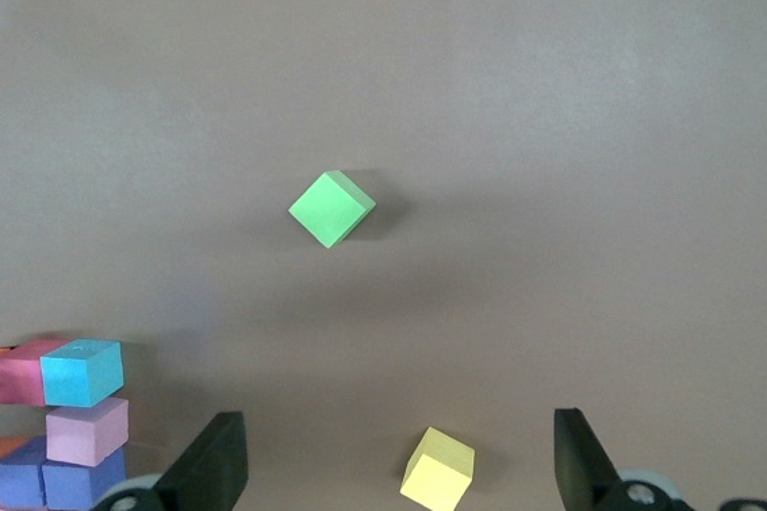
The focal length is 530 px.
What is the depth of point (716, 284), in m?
0.580
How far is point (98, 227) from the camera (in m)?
0.646
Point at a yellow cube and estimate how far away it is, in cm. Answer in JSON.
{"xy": [438, 472], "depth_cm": 59.1}
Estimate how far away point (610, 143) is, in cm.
56.8
